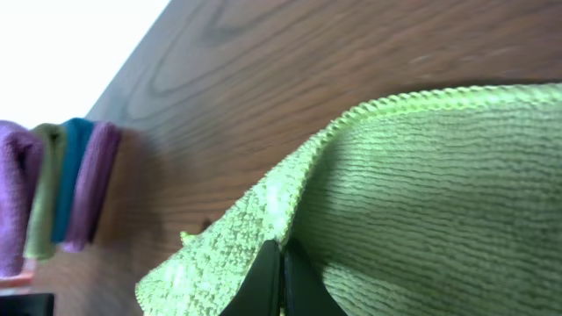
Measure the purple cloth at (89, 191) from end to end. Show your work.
Real size: about 14.3 cm
Opposite edges: (73, 251), (108, 123)
Size in pixels = sqrt((108 - 73)^2 + (251 - 123)^2) = 133 px
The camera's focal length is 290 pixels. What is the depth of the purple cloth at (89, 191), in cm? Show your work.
Distance from the camera = focal length * real size / size in pixels = 290 * 14.3 / 133 = 31.2 cm
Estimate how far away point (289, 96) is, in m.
0.123
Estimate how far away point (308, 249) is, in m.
0.091
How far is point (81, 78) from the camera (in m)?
0.478
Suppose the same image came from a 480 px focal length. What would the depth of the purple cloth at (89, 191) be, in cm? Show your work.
Distance from the camera = focal length * real size / size in pixels = 480 * 14.3 / 133 = 51.6 cm
